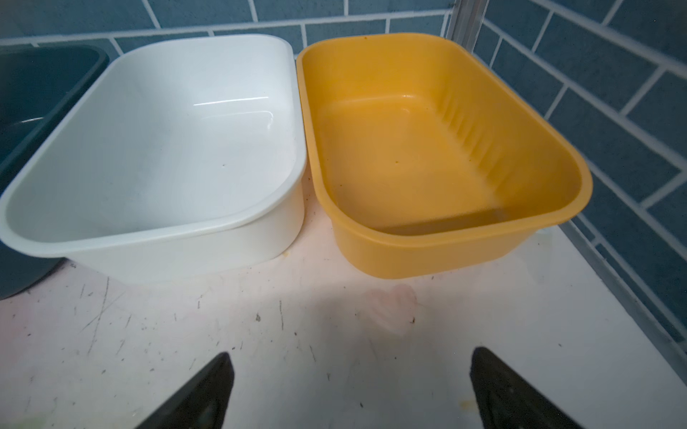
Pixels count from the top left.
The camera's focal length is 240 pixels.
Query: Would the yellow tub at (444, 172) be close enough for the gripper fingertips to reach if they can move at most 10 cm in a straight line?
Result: no
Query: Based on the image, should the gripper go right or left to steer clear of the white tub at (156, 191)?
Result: right
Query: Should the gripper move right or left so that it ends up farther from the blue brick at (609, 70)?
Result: left
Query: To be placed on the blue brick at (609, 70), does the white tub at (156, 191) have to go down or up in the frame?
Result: up
